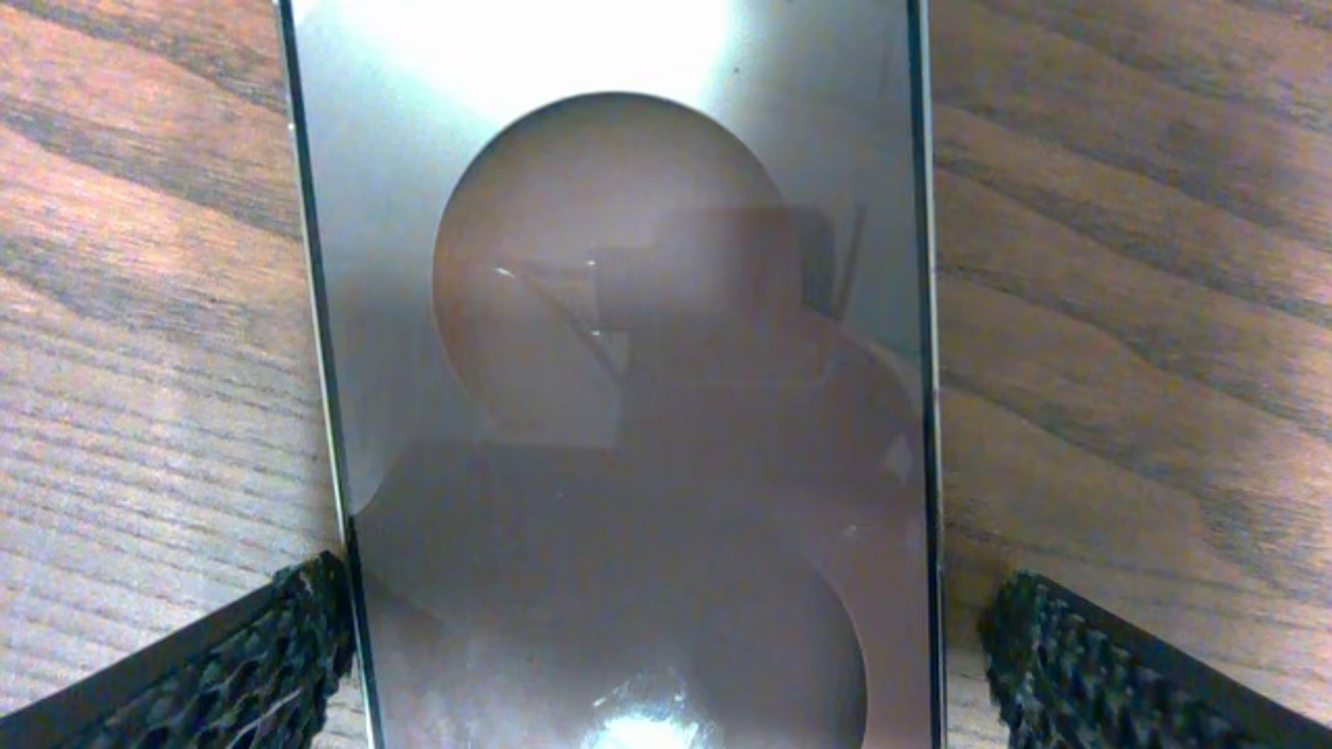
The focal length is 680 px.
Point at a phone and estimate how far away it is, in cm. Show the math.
Location: (617, 175)
Edge pixels: (323, 380), (934, 364)
Apparent size = √((934 − 323)² + (380 − 364)²) = 611 px
Physical size ≈ 8.4 cm
Distance = focal length × physical size / apparent size = 680 × 8.4 / 611 = 9.3 cm
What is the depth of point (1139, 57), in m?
0.09
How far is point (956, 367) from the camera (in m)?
0.09
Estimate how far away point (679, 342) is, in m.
0.09
